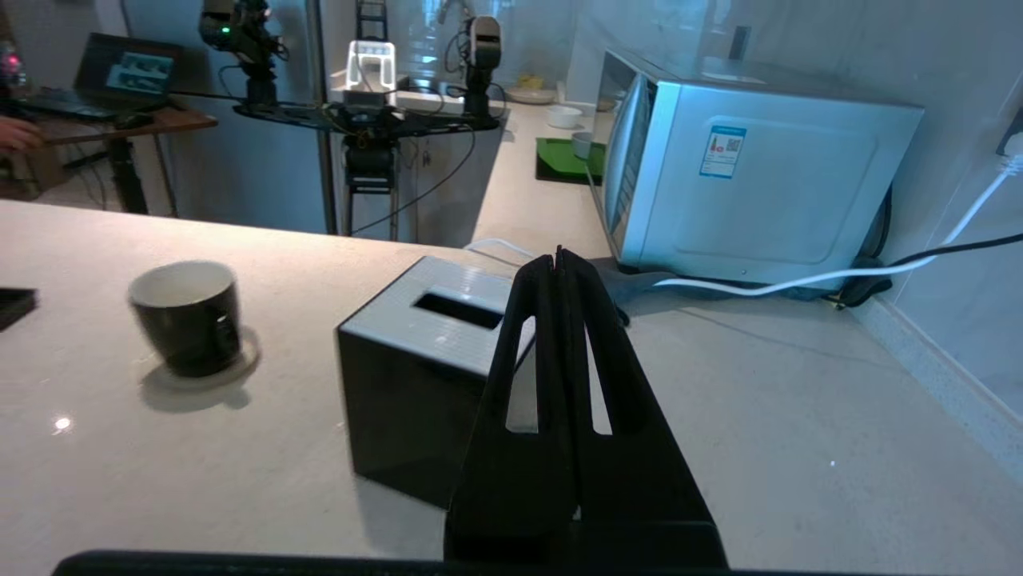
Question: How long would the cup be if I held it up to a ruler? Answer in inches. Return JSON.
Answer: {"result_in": 4.8}

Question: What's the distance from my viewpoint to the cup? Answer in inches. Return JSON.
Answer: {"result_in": 18.4}

